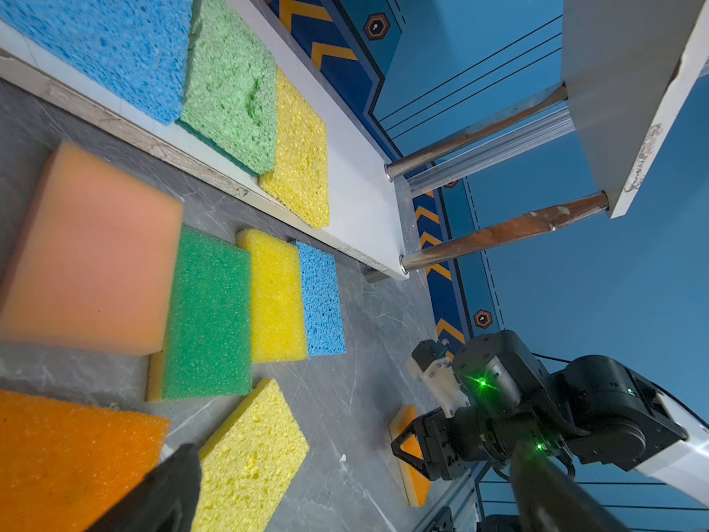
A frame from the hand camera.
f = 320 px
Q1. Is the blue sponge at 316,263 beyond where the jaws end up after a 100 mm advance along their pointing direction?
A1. Yep.

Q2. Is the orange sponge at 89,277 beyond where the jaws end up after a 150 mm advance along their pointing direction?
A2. Nope.

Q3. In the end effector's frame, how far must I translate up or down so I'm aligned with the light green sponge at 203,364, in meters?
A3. 0.063 down

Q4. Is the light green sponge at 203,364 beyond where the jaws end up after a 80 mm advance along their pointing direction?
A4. Yep.

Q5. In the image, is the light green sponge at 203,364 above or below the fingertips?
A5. Above.

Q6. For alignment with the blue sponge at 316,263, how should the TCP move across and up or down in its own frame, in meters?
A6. 0.044 to the left, then 0.069 down

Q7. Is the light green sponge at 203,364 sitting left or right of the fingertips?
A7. left

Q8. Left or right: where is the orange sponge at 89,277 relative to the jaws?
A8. left

